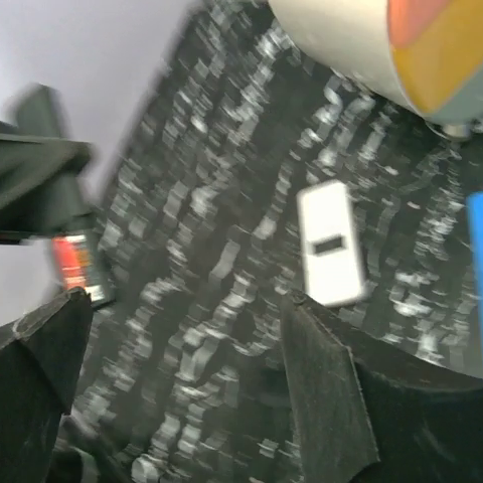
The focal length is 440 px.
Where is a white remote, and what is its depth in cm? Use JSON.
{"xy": [336, 287], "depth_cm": 42.9}
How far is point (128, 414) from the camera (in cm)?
56.3
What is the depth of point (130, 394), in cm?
57.3
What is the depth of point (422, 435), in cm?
5.4
